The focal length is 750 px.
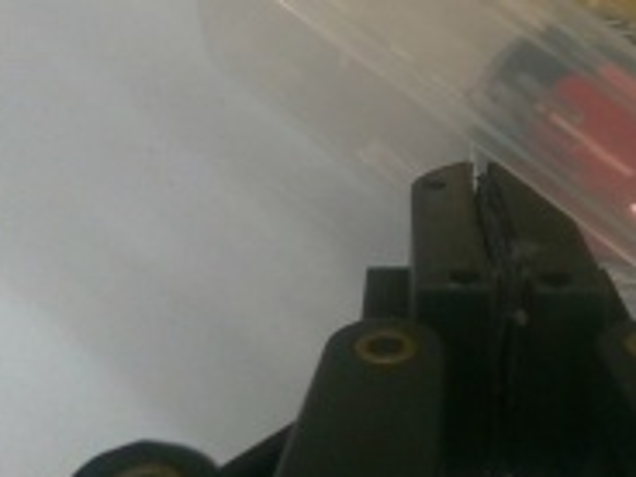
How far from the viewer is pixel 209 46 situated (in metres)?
0.177

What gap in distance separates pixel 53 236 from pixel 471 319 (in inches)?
4.36

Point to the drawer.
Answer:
(364, 1)

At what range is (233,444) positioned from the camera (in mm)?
155

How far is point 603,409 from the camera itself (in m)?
0.067

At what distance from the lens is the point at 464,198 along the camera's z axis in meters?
0.098

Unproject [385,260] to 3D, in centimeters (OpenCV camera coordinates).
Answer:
(1.5, 0.5, 16.6)

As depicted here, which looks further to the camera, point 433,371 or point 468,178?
point 468,178

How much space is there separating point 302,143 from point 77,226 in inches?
2.00

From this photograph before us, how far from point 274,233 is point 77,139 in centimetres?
4.7

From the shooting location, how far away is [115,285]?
0.161 m

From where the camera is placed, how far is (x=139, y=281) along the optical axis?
0.161m

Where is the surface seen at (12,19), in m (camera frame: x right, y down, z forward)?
(-0.068, -0.050, 0.174)

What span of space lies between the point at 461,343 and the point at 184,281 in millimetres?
95

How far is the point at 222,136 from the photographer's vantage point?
171 millimetres

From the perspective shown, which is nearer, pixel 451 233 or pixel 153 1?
pixel 451 233

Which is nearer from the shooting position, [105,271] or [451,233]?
[451,233]

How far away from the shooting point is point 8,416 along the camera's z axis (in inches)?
6.02
